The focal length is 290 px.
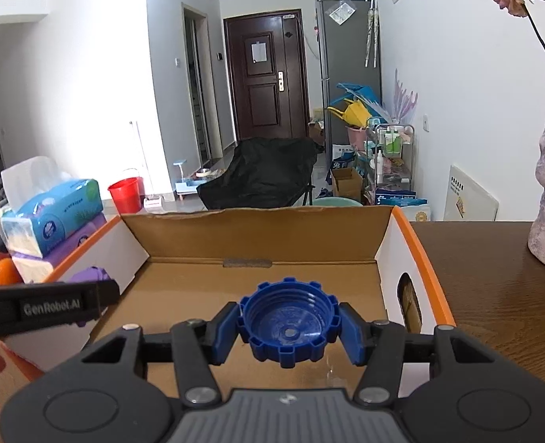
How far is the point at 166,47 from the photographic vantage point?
240.8cm

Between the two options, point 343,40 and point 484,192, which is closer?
point 484,192

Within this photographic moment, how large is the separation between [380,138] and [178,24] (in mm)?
2522

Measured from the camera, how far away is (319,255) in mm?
318

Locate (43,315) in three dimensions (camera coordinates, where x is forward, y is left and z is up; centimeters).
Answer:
(9.9, 10.6, -4.0)

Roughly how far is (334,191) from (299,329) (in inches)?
82.20

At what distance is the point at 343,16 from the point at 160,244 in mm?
2765

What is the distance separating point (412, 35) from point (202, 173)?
230.4cm

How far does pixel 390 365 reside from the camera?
0.064m

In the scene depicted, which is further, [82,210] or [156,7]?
[156,7]

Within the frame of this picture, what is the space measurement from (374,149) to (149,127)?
192.8 centimetres

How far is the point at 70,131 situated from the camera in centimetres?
250.1

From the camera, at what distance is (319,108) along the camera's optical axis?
162.70 inches

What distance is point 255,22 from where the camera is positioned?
3722 millimetres

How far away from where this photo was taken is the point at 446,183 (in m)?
1.217

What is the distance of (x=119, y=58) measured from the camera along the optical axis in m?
2.132

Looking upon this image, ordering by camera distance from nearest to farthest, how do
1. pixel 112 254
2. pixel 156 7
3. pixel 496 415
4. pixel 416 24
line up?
1. pixel 496 415
2. pixel 112 254
3. pixel 416 24
4. pixel 156 7

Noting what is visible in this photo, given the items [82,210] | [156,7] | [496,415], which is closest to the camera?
[496,415]

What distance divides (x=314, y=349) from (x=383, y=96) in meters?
2.707

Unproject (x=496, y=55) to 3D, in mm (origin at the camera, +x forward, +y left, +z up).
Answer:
(648, -727, 574)

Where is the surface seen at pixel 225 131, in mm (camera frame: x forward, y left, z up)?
(4220, 709, 1346)

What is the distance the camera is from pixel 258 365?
212 mm

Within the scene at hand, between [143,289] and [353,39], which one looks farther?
[353,39]
